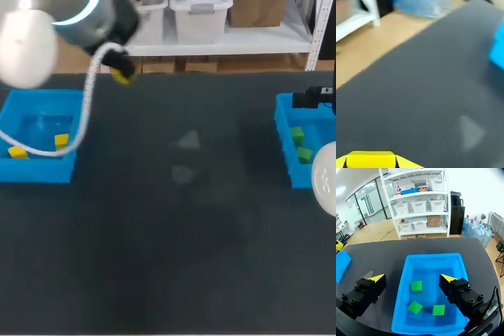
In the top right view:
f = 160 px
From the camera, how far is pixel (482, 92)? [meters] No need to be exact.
about 0.33 m
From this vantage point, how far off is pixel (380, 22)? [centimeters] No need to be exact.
about 162 cm
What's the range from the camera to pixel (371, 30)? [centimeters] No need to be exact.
about 153 cm
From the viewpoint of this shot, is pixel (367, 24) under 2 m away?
yes
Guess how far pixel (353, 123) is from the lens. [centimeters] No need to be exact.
about 26 cm
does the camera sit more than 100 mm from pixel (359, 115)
yes
